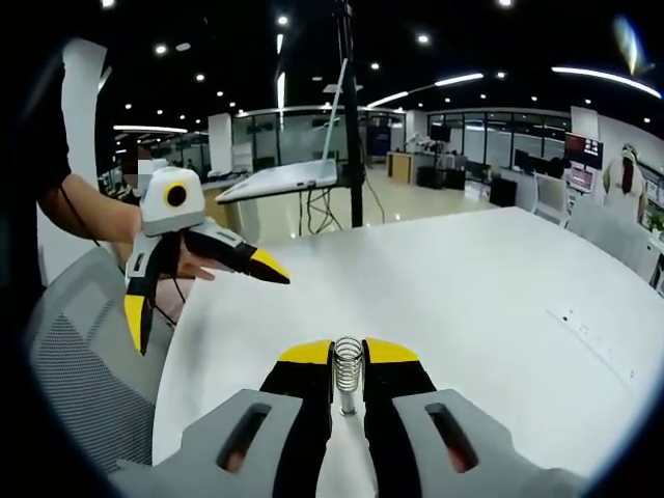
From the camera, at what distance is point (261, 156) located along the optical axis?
17.135ft

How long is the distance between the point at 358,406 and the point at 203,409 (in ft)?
0.537

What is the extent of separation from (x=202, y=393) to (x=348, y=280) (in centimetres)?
28.3

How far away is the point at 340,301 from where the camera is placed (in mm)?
321

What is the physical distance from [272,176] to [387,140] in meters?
5.903

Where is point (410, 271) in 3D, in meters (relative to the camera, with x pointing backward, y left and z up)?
(-0.384, -0.126, -0.048)

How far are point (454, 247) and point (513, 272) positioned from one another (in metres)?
0.153

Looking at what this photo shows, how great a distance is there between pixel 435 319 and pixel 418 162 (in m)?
5.168

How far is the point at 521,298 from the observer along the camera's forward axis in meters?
0.276

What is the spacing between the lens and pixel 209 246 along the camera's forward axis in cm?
20.1

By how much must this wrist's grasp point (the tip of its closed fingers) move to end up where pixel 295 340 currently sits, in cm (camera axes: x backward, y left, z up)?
(-12.6, 6.1, -5.8)

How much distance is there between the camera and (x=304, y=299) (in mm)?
328

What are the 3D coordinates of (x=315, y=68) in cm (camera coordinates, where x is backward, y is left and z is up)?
(-347.4, 52.0, 366.9)

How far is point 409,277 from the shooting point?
0.367m

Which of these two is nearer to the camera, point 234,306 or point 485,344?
point 485,344

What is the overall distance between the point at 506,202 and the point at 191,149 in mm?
7724

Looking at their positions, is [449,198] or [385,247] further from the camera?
[449,198]

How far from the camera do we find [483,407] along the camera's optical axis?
140 mm

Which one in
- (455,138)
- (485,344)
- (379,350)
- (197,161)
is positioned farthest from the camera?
(455,138)

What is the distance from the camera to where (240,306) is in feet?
1.014

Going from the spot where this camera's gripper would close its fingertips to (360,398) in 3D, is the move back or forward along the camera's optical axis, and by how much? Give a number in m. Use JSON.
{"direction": "forward", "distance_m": 0.052}

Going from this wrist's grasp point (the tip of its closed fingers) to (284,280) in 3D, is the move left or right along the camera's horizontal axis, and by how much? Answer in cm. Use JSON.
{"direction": "left", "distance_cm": 6.2}

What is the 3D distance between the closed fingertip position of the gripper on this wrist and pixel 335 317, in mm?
169

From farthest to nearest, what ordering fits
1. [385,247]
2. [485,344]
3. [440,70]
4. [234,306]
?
[440,70], [385,247], [234,306], [485,344]

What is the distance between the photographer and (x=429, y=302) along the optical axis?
0.305 metres

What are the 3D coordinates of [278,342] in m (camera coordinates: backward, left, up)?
(-0.248, 0.078, -0.123)

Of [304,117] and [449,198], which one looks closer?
[449,198]
